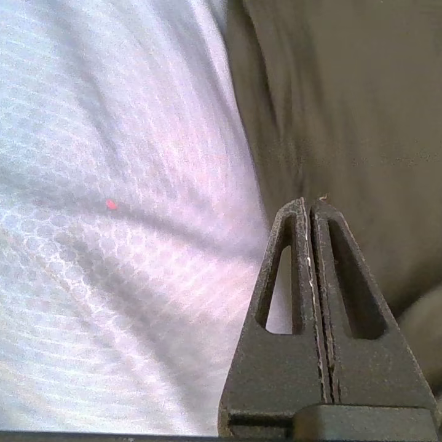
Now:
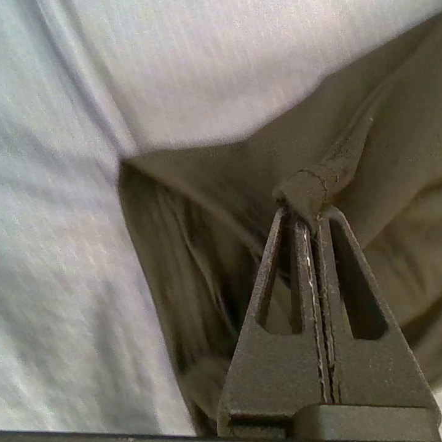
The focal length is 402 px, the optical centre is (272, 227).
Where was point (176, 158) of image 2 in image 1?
hidden
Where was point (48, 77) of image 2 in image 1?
[207, 123]
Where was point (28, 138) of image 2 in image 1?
[185, 183]
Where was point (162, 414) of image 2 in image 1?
out of view
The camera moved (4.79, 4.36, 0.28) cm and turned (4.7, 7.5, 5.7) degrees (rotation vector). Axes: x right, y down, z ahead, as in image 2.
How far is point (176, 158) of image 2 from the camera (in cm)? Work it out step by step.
Same point in image 1: hidden, so can't triangulate
Estimated depth ≈ 20.2 cm
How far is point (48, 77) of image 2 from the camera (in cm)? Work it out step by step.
Same point in image 1: (207, 123)
Lens distortion: small
With the camera's turn undone = (207, 123) rotated by (-4.7, -7.5, -5.7) degrees = (145, 164)
Parallax in x = 145 − 48 = 97 px
Pixels from centre = 145 − 272 = -127 px
Depth = (focal length × move right − pixels from centre × move ahead) / parallax = (402 × 4.79 − (-127) × 0.28) / 97 = (1925.58 − (-35.56)) / 97 = 1961.14 / 97 = 20.2 cm
